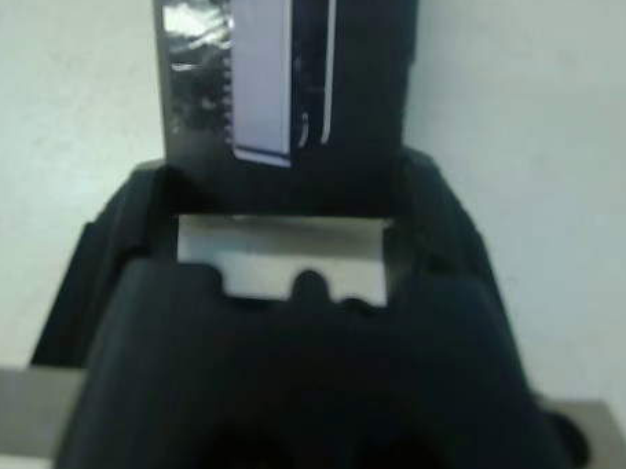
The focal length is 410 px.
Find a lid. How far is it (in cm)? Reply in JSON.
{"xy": [288, 14], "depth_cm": 9.7}
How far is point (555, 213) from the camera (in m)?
0.126
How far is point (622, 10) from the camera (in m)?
0.136
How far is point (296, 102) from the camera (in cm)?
9.9
